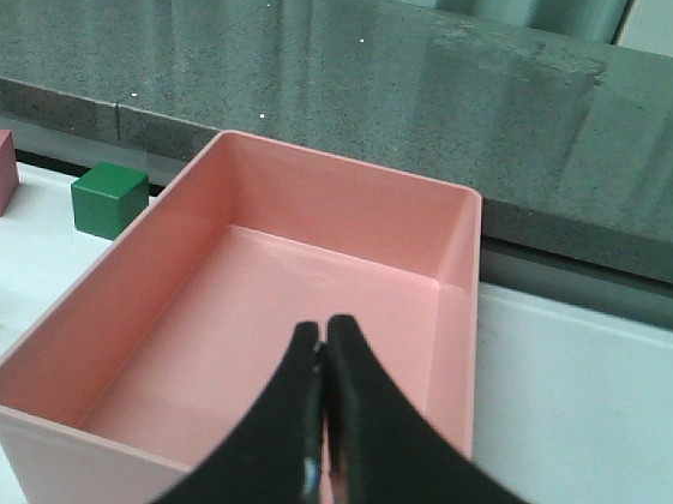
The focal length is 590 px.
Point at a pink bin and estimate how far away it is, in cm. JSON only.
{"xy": [272, 234], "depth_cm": 57.8}
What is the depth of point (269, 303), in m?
0.498
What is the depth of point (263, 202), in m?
0.563
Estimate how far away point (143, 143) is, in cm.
58.0
